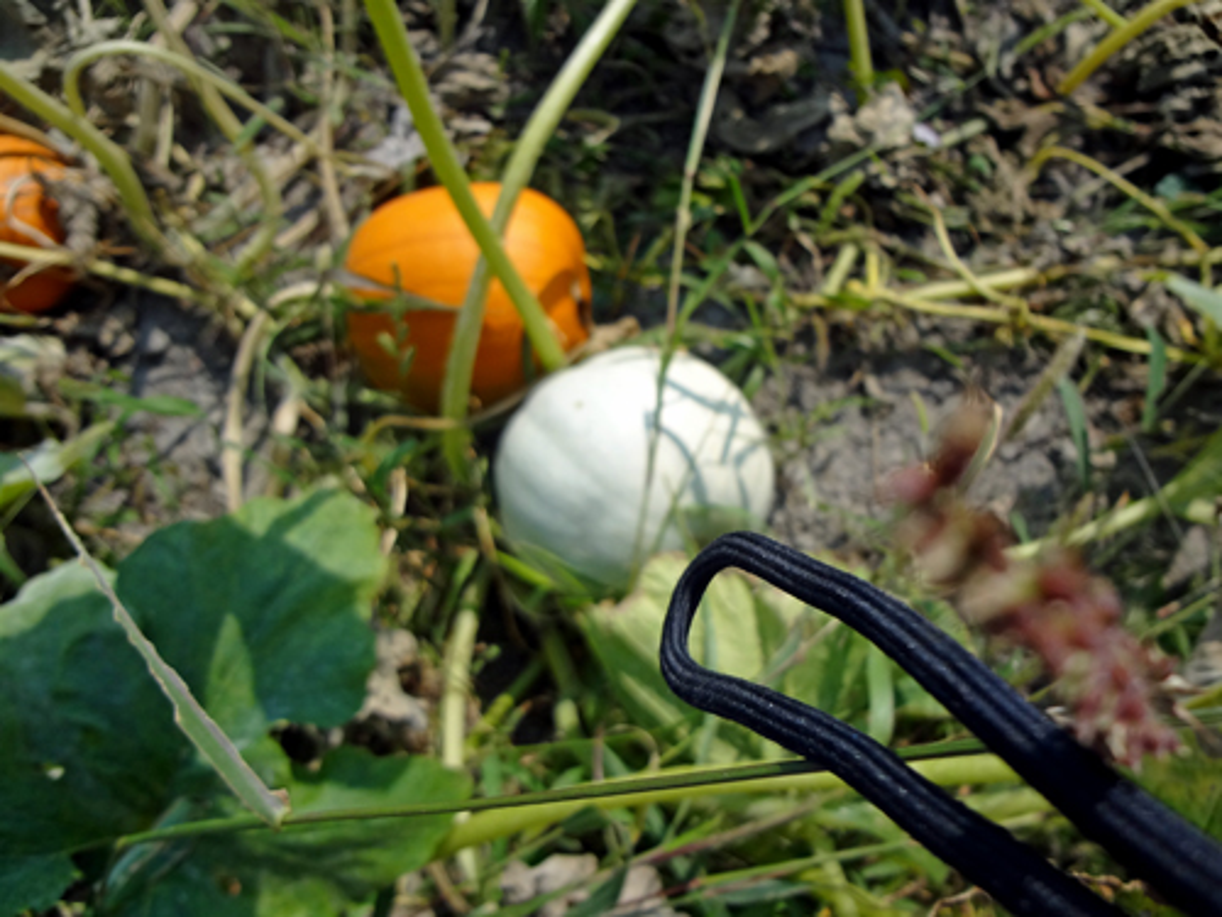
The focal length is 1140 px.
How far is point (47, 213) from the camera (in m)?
0.919
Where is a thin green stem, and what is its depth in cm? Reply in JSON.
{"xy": [595, 798], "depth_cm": 55.3}
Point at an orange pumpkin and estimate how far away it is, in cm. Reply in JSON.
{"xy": [443, 279], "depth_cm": 87.4}
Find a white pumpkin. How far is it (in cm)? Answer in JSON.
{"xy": [609, 463], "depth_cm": 81.5}
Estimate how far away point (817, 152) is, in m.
1.024
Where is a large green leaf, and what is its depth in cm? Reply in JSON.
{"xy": [265, 610], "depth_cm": 73.0}
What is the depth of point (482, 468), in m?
0.926
